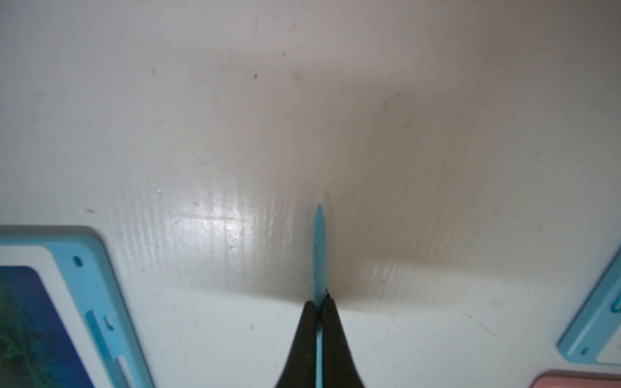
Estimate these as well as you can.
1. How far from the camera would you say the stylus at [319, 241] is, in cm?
9.3
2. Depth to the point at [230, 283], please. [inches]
3.9
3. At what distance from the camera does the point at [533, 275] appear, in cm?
10.5
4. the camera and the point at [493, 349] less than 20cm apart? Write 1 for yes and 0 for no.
1
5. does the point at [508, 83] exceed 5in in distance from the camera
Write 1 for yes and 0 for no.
0
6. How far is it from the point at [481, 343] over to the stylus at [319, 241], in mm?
110
